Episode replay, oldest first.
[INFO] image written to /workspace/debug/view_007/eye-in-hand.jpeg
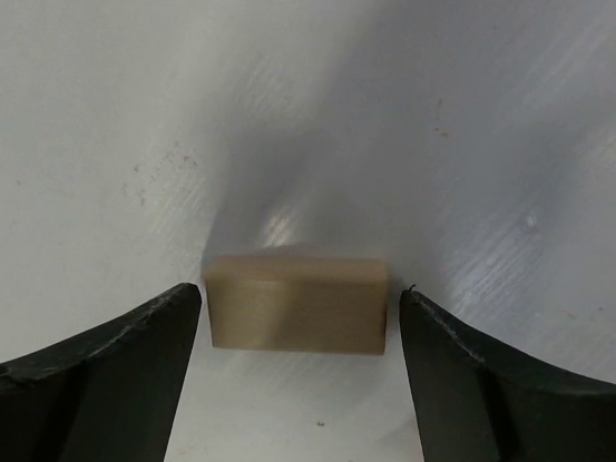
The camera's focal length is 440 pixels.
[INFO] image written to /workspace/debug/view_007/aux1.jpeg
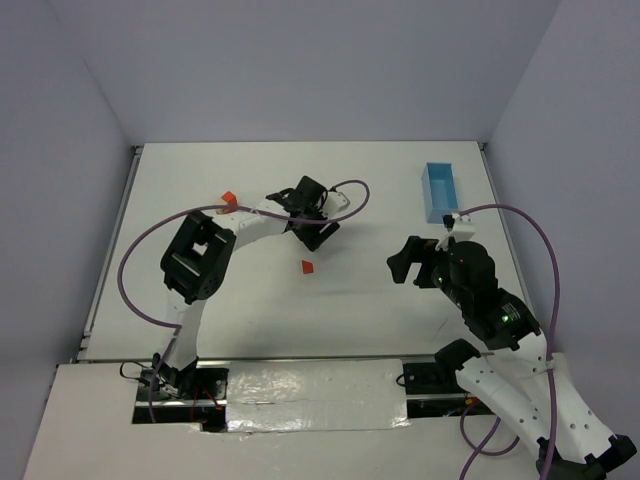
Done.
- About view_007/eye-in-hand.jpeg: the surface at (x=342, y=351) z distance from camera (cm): 14.3
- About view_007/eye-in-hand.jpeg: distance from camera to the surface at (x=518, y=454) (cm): 6.2
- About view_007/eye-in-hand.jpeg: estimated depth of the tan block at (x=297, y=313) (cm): 14.0
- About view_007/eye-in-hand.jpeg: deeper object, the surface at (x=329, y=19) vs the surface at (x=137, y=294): surface at (x=137, y=294)
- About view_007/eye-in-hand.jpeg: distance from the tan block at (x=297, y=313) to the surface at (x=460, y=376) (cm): 6.4
